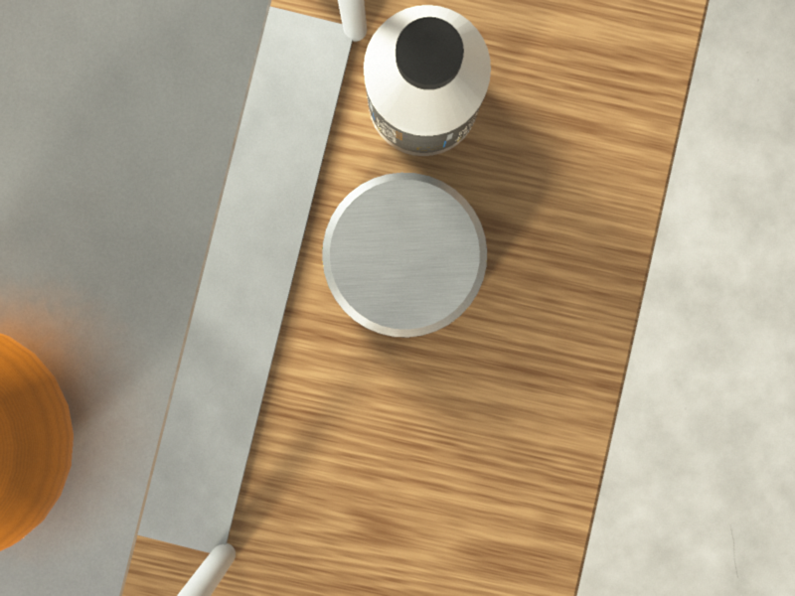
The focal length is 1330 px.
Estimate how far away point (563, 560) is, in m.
0.71
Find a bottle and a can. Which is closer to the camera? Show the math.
Bottle: at (425, 78), depth ≈ 57.9 cm
Can: at (404, 254), depth ≈ 68.1 cm
Compare the depths: 57.9 < 68.1
Closer: bottle
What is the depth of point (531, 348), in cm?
71.6
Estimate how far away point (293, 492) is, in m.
0.71
